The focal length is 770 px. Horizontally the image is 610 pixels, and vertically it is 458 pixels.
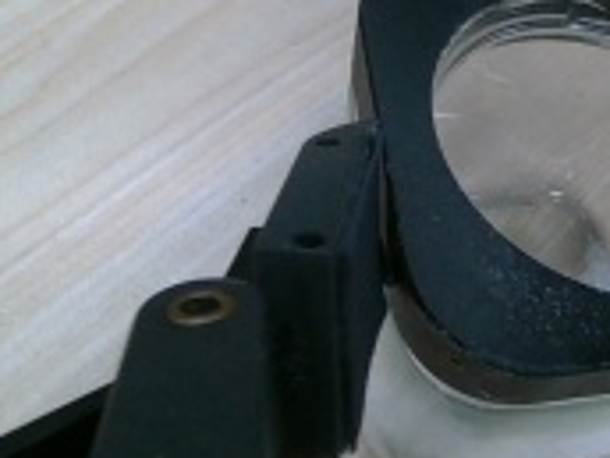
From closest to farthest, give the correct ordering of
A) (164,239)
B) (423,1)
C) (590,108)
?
(423,1) < (164,239) < (590,108)

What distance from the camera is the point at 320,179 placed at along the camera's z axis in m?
0.088

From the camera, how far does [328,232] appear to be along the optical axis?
0.251ft

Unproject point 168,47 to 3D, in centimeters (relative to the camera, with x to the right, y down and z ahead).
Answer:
(-3.6, -4.9, 21.6)

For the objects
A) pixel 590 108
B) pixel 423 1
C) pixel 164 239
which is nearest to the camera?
pixel 423 1

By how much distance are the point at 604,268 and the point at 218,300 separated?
0.141 m

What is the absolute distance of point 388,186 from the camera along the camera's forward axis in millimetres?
97

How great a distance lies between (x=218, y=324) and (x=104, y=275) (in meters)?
0.121

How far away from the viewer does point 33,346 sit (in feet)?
0.582

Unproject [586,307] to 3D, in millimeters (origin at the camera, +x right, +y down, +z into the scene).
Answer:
(33, 9, 88)

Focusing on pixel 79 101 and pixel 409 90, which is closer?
pixel 409 90

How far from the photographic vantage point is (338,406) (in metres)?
0.080

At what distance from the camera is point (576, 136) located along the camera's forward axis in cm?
20.7

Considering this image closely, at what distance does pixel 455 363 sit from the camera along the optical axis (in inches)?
3.83

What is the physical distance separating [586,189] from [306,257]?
0.482 feet

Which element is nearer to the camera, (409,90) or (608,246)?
(409,90)

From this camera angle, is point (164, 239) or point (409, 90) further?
point (164, 239)

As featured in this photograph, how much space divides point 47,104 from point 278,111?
2.21 inches

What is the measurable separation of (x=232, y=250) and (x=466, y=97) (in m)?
0.078

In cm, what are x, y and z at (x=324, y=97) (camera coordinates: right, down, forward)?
(0.6, -3.6, 21.0)

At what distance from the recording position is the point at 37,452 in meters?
0.070

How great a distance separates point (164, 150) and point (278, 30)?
1.94 inches

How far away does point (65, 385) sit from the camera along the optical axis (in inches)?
6.83
